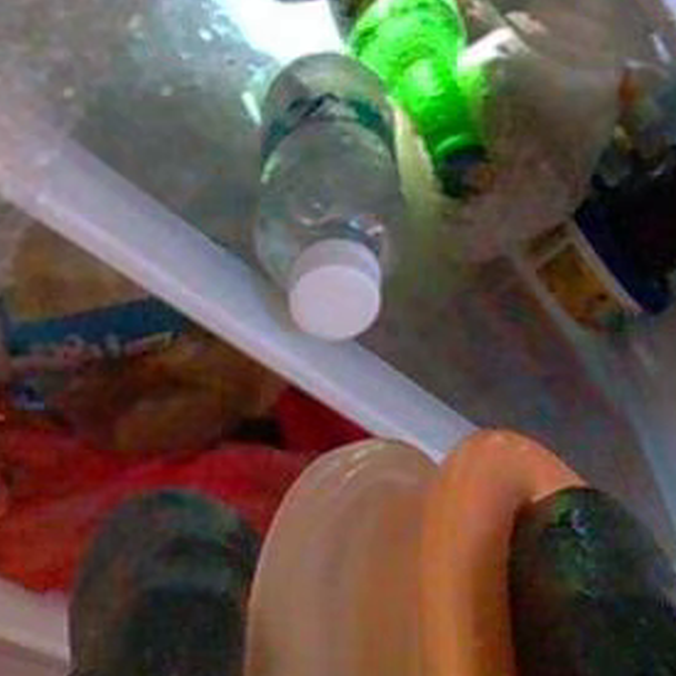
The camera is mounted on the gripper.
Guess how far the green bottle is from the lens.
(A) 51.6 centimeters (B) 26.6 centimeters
(A)
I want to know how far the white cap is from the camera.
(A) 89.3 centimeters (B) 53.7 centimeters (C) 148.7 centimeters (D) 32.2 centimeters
(D)
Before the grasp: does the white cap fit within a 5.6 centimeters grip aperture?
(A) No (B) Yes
(B)
